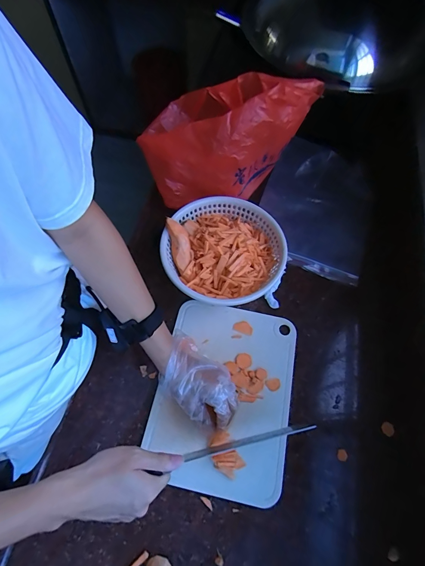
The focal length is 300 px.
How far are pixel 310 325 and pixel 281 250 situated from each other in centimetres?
15.1

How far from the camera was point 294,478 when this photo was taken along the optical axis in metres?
0.45

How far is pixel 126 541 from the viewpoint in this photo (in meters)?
0.41

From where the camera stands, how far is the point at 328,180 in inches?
28.24

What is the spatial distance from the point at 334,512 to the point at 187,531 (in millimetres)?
214

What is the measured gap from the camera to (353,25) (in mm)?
701

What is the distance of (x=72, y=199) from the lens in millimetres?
288

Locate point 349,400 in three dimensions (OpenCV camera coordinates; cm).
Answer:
(23.0, 19.6, 50.1)

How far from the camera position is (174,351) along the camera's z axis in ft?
1.44

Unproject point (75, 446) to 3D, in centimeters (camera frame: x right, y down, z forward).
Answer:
(-21.0, 25.3, 46.1)

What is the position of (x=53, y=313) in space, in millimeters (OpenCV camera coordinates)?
(-189, 37, 356)

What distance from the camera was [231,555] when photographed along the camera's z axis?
411 mm

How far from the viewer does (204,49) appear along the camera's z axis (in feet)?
4.60

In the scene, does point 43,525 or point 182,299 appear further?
point 182,299

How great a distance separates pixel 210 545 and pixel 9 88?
1.814 ft

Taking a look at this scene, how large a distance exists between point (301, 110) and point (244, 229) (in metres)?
0.22

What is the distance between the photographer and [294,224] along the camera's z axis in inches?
25.52

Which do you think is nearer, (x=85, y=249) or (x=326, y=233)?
(x=85, y=249)

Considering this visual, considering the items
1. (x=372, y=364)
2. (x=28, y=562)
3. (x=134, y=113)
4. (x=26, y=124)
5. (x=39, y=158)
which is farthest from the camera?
(x=134, y=113)

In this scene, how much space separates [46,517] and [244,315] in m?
0.38

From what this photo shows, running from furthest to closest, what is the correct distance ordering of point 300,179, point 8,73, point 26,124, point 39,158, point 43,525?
point 300,179, point 43,525, point 39,158, point 26,124, point 8,73

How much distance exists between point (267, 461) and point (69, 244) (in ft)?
1.36

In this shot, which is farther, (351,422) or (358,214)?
(358,214)
